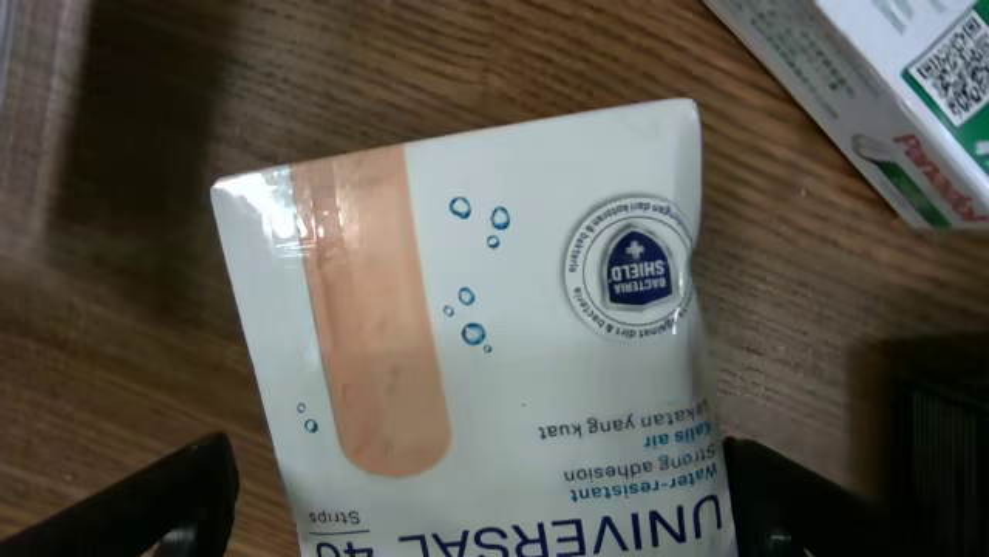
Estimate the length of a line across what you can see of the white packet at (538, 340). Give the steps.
True span ≈ 7.2 cm
Endpoints: (255, 365), (700, 327)
Apparent span = √((700 − 255)² + (365 − 327)²) = 447 px
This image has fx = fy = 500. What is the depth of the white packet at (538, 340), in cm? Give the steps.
Distance from the camera = focal length × true span / apparent span = 500 × 7.2 / 447 = 8.1 cm
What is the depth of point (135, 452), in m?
0.128
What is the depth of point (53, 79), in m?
0.118
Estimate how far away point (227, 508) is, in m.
0.091
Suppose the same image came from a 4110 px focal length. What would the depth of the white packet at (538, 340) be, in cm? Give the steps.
Distance from the camera = focal length × true span / apparent span = 4110 × 7.2 / 447 = 66.2 cm
